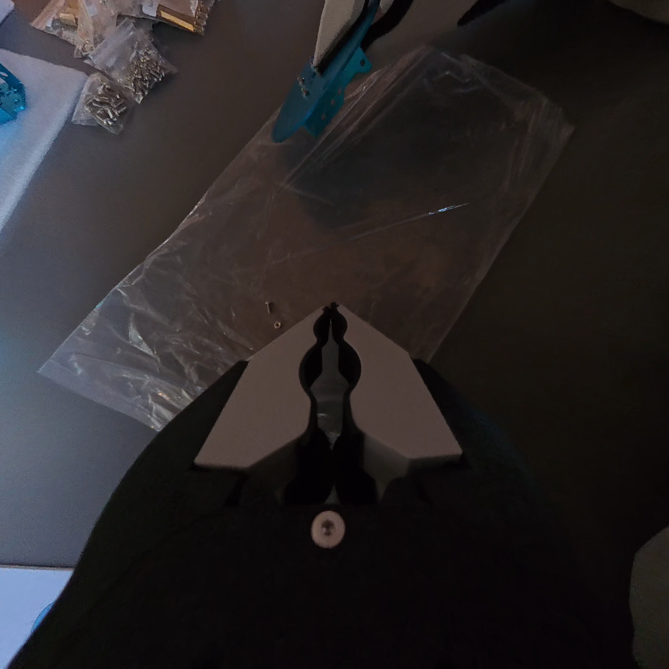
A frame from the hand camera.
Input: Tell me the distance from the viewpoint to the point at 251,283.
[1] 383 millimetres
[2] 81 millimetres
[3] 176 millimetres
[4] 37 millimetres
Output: 3
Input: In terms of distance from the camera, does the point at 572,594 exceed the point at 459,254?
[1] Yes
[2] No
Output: 2
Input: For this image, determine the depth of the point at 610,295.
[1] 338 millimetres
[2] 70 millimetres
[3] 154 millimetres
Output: 3
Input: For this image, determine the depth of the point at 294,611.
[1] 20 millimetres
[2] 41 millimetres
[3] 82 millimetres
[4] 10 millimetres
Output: 2
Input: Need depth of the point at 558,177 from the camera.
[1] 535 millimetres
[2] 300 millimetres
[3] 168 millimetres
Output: 3
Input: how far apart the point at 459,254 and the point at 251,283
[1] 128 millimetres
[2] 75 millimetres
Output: 1
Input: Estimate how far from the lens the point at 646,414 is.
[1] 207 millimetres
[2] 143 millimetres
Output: 2
